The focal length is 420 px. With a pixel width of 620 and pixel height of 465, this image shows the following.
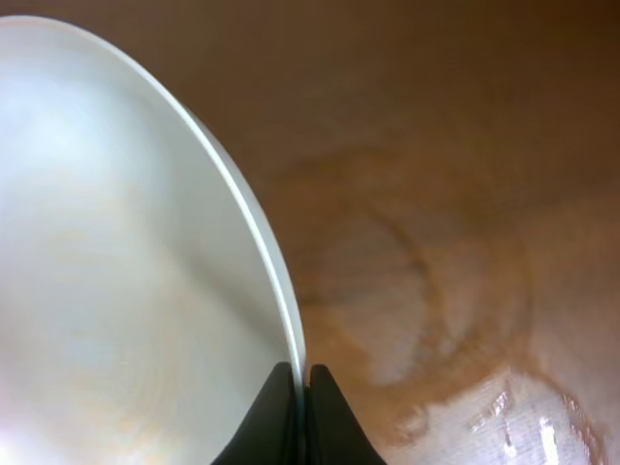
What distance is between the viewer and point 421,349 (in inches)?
10.46

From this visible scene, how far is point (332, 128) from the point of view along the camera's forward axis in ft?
0.969

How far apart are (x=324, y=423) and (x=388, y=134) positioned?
26.1 centimetres

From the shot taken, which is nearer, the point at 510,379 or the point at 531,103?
the point at 510,379

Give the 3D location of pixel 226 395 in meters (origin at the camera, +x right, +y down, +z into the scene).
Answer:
(-0.025, 0.048, 0.123)

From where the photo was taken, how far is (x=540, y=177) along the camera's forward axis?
31.2cm

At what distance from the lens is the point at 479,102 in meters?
0.320

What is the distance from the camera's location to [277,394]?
7.6 cm

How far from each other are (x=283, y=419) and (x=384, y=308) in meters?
0.208

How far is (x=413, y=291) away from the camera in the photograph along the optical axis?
0.275 m

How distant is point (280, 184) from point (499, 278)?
0.161 metres

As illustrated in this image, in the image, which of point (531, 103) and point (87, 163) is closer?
point (87, 163)

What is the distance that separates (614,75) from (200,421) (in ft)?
1.330

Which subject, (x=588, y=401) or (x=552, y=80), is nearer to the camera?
(x=588, y=401)

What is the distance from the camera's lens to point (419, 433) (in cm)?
25.2

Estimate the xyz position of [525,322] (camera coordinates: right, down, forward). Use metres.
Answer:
(0.143, 0.060, 0.281)

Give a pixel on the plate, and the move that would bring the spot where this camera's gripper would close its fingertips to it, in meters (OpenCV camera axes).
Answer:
(72, 246), offset (-0.072, -0.030, 0.034)

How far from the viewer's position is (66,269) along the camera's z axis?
13.3 cm
